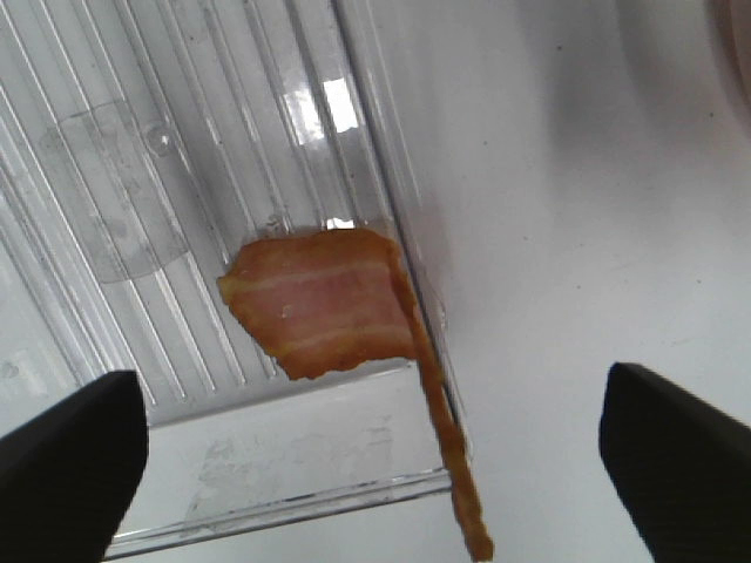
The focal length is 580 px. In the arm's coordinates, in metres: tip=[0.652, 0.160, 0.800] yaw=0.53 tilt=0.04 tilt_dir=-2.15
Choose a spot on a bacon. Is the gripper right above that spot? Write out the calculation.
Bacon: at (324, 305)
Where the gripper would land: (376, 283)
Offset right in the picture ≈ -0.016 m
Offset up in the picture ≈ -0.008 m
Picture right, in the arm's axes = (cos(yaw), sin(yaw)) = (cos(0.53), sin(0.53)) = (0.863, 0.506)
Picture up, in the arm's axes = (-sin(yaw), cos(yaw)) = (-0.506, 0.863)
Move = offset right * picture right + offset up * picture up = -0.016 * (0.863, 0.506) + (-0.008) * (-0.506, 0.863) = (-0.010, -0.015) m
Target = tip + move = (0.652, 0.160) + (-0.010, -0.015) = (0.642, 0.145) m
Length of the move = sqrt((-0.010)^2 + (-0.015)^2) = 0.018 m
Lined up (within 0.02 m)? 0.018 < 0.02, so yes
